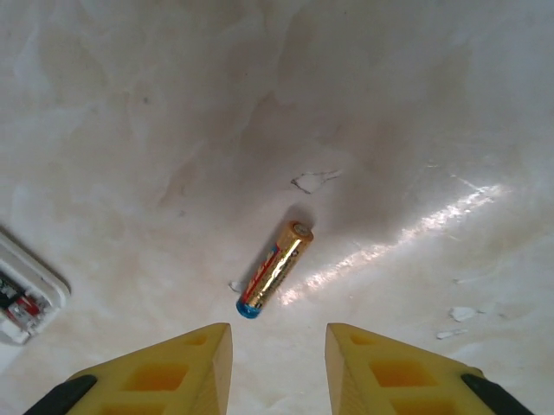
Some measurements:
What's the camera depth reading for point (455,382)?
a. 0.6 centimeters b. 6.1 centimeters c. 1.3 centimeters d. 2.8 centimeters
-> b
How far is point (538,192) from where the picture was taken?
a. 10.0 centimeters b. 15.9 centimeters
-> a
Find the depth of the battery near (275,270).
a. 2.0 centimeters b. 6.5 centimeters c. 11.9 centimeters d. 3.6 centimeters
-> c
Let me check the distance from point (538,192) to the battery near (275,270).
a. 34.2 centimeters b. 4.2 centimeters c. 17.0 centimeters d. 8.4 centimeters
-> d
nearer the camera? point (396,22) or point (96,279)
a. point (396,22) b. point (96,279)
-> a
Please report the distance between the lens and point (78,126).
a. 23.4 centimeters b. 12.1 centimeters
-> b
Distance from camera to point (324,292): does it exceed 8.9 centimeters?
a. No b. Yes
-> b
